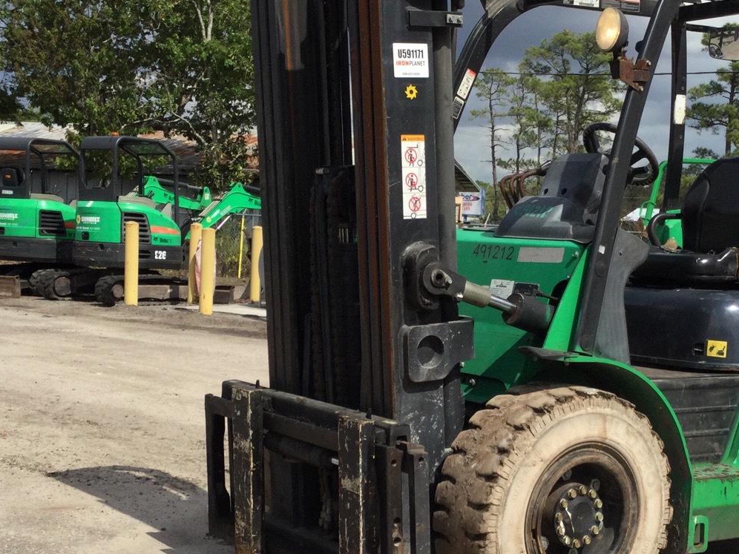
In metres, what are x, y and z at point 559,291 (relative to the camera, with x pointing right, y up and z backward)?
(0.82, -0.06, -5.23)

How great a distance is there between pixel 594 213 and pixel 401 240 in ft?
3.45

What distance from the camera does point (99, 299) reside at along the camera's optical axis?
76.8 feet

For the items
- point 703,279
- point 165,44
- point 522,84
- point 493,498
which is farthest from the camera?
point 522,84

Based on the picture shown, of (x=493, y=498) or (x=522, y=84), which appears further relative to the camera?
(x=522, y=84)

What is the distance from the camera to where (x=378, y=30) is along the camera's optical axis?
15.8 feet

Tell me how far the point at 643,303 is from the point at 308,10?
2.25 meters

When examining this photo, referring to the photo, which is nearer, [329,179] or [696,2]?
[329,179]

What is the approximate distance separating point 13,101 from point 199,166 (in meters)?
7.25

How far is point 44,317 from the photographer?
63.8 ft

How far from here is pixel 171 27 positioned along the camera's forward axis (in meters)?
35.0

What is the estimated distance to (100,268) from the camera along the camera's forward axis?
24.0 m

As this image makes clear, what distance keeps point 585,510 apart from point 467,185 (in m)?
29.8

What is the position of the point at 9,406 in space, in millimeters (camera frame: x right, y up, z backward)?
(-3086, -1116, -10639)

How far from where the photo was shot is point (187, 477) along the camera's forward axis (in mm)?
8161

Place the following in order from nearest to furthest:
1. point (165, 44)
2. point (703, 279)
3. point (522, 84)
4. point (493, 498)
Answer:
point (493, 498)
point (703, 279)
point (165, 44)
point (522, 84)

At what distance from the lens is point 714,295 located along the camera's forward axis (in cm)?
590

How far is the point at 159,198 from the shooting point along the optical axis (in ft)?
83.5

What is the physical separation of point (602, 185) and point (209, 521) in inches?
99.1

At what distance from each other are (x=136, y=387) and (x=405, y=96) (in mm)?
7827

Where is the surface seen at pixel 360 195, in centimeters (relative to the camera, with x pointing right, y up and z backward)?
(-3, 33, -498)

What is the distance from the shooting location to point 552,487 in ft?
16.0
